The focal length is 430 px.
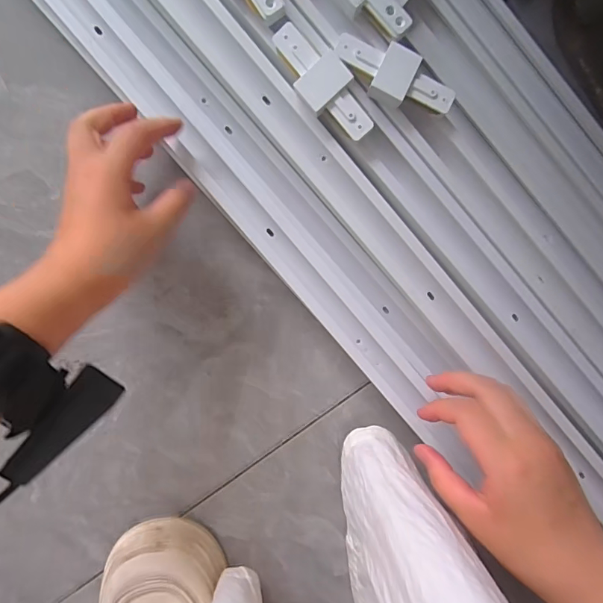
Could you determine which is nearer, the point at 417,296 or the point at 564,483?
the point at 564,483

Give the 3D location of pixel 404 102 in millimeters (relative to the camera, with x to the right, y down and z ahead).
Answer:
(75, -145, 311)

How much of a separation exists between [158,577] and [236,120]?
0.358 metres

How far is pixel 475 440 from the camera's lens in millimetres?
261

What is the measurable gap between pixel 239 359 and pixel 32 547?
9.25 inches

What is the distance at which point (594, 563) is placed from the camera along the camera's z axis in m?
0.236

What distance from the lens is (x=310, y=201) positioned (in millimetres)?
354

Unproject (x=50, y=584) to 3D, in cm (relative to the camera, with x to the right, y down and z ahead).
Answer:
(-21.4, 24.1, 36.3)

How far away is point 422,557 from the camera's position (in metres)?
0.199

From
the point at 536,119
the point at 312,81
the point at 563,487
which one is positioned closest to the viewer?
the point at 563,487

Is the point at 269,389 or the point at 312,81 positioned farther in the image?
the point at 269,389

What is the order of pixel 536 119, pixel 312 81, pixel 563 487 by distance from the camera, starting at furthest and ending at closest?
pixel 536 119 > pixel 312 81 > pixel 563 487

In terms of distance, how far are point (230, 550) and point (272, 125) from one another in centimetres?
36.8

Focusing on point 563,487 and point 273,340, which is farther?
point 273,340

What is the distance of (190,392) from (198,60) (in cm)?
27.6

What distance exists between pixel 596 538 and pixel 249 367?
0.848ft

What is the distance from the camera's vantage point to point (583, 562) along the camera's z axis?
0.777ft

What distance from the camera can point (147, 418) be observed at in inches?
14.29

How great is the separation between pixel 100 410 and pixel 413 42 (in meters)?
0.345

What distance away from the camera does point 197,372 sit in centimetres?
36.4

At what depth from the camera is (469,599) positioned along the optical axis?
0.167 m

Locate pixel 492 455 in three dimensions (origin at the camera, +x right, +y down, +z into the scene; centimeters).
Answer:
(11.3, 9.1, 25.2)

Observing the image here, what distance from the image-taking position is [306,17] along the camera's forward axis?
31.0 cm
